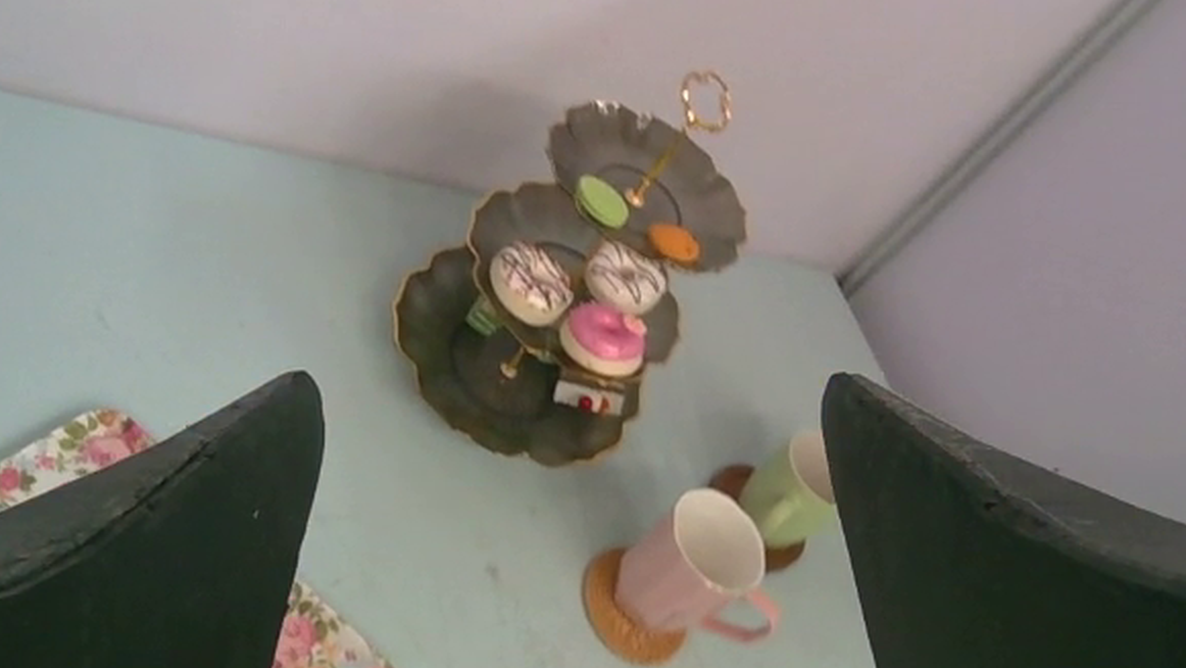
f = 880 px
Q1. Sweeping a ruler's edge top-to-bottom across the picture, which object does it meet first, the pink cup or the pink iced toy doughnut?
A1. the pink iced toy doughnut

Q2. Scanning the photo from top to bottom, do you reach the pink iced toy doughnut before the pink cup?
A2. yes

